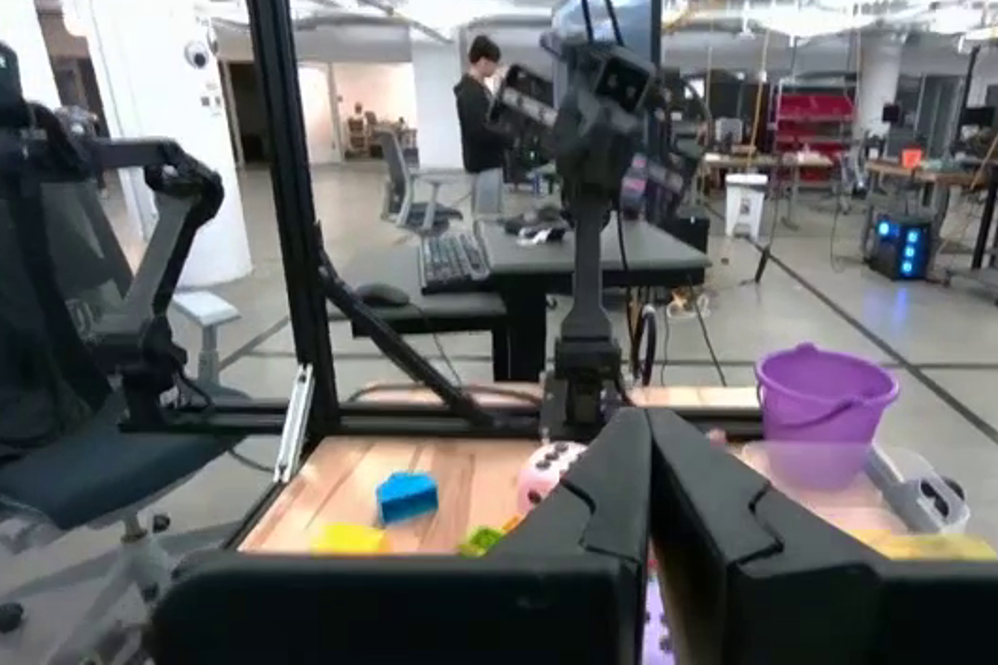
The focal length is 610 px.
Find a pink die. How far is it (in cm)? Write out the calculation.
Pixel: (541, 466)
Edge pixels: (518, 501), (565, 443)
Size in pixels = sqrt((565 - 518)^2 + (501 - 443)^2) = 75 px
Physical size ≈ 8.2 cm
Depth = focal length * physical size / size in pixels = 610 * 8.2 / 75 = 66.7 cm
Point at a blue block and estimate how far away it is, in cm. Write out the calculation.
Pixel: (407, 494)
Edge pixels: (377, 502), (435, 487)
Size in pixels = sqrt((435 - 377)^2 + (502 - 487)^2) = 60 px
Physical size ≈ 6.3 cm
Depth = focal length * physical size / size in pixels = 610 * 6.3 / 60 = 64.0 cm
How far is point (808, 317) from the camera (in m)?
3.903
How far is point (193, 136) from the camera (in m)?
3.601
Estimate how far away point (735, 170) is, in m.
5.640
